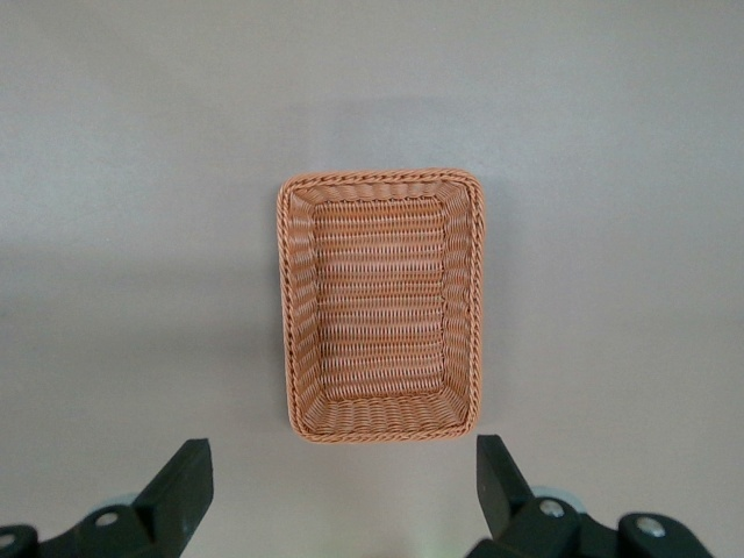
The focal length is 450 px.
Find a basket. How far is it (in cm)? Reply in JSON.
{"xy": [380, 247], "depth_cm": 59.9}
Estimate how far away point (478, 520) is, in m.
0.662
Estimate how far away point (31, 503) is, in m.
0.659
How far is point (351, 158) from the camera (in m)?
0.583
